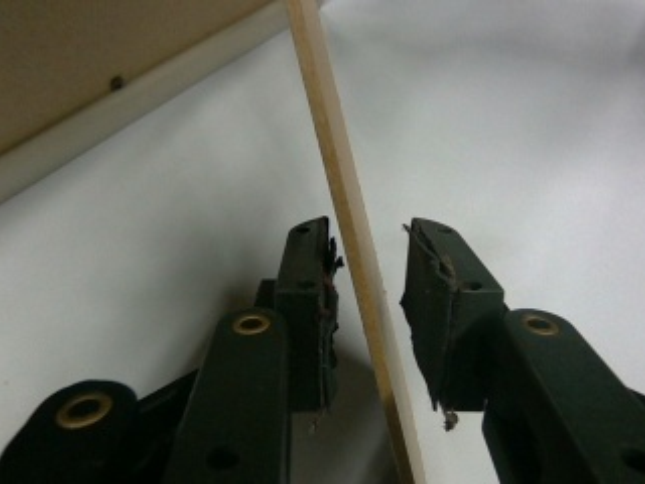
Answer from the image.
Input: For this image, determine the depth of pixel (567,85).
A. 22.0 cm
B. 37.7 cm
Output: A. 22.0 cm
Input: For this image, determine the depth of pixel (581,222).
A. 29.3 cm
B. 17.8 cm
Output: B. 17.8 cm
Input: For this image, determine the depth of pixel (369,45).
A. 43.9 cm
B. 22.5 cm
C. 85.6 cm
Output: B. 22.5 cm
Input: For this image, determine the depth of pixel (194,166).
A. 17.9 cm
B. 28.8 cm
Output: A. 17.9 cm
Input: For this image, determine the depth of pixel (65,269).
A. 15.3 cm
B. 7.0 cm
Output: A. 15.3 cm
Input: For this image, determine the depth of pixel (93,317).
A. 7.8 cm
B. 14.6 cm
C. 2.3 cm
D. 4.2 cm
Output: B. 14.6 cm
